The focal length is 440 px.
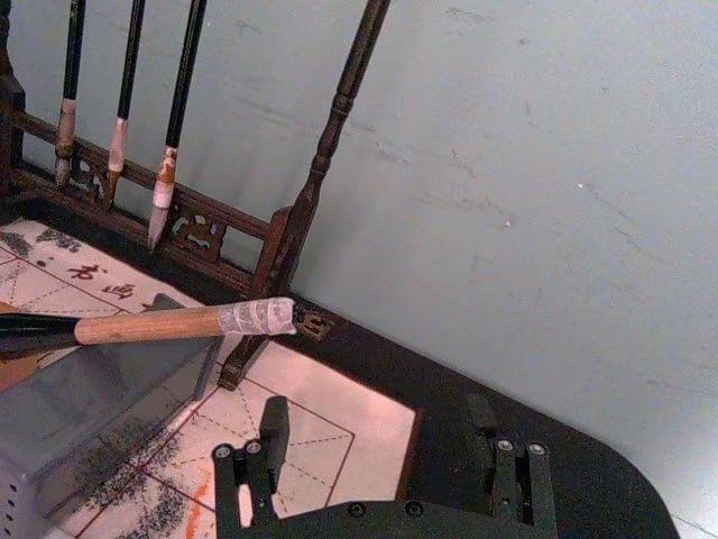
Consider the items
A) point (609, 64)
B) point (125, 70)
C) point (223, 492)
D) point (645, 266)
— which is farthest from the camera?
point (645, 266)

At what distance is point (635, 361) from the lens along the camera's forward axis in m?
0.396

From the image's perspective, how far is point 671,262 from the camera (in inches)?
14.13

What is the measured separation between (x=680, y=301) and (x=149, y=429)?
0.412 meters

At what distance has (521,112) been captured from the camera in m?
0.350

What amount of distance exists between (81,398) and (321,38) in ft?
1.054

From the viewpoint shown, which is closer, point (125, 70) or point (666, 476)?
point (125, 70)

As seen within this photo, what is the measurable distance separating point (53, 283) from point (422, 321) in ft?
1.048

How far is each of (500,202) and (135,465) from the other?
32.7cm

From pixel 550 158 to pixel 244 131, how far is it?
27.4 cm

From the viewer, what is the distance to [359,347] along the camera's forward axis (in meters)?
0.416

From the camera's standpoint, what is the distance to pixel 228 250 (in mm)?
461

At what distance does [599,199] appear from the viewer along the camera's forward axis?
1.171 feet

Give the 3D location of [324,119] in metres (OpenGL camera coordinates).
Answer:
(-0.028, 0.134, -0.394)

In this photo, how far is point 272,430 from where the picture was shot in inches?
5.72

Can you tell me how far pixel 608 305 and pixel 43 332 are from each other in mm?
412

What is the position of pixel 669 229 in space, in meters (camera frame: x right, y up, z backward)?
(0.251, 0.032, -0.351)

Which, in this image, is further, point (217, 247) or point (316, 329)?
point (316, 329)

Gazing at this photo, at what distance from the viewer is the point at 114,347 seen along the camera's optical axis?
227 mm

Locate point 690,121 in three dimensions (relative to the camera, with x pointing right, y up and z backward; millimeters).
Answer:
(246, 109, -322)

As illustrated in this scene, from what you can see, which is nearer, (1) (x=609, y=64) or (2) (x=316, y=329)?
(1) (x=609, y=64)

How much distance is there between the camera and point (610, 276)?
37.6 cm

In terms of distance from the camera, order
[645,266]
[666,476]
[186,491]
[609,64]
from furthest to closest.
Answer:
[666,476], [645,266], [609,64], [186,491]
